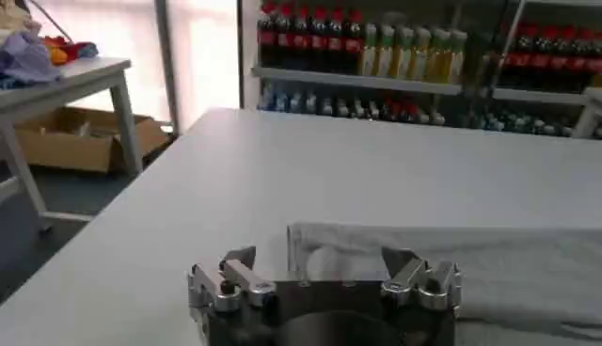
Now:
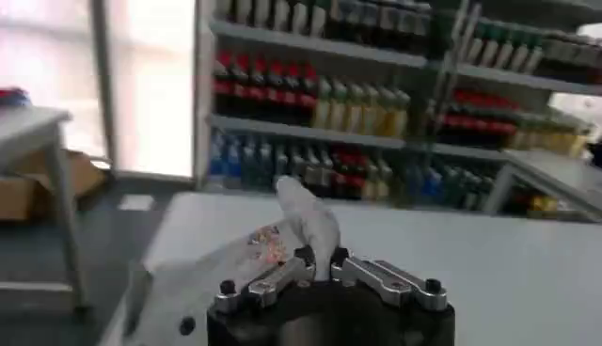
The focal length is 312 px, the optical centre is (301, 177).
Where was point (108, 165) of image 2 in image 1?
[172, 129]
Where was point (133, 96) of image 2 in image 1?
[190, 60]
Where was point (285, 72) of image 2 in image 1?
[330, 18]
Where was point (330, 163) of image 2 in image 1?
[378, 113]
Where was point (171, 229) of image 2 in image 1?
[201, 131]
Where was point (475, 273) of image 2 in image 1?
[514, 177]
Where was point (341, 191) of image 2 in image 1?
hidden
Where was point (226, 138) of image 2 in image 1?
[273, 93]
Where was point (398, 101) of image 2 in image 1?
[453, 40]
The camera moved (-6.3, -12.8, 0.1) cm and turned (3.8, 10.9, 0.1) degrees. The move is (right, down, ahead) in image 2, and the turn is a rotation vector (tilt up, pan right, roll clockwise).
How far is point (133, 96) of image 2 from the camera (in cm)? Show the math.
Match in image 1: (190, 60)
Lens distortion: small
Without the rotation = (190, 60) rotated by (-3.8, -10.9, -0.1) degrees = (121, 74)
Disparity in y = 74 - 96 = -22 px
Pixels from centre = 74 - 177 = -103 px
Depth = (focal length * move down - pixels from centre * move ahead) / disparity = (312 * (-12.8) - (-103) * 0.1) / (-22) = (-3993.6 - (-10.3)) / (-22) = -3983.3 / (-22) = 181.1 cm
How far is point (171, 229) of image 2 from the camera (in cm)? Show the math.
Match in image 1: (201, 131)
Lens distortion: small
Without the rotation = (201, 131) rotated by (-3.8, -10.9, -0.1) degrees = (131, 149)
Disparity in y = 149 - 229 = -80 px
Pixels from centre = 149 - 177 = -28 px
Depth = (focal length * move down - pixels from centre * move ahead) / disparity = (312 * (-12.8) - (-28) * 0.1) / (-80) = (-3993.6 - (-2.8)) / (-80) = -3990.8 / (-80) = 49.9 cm
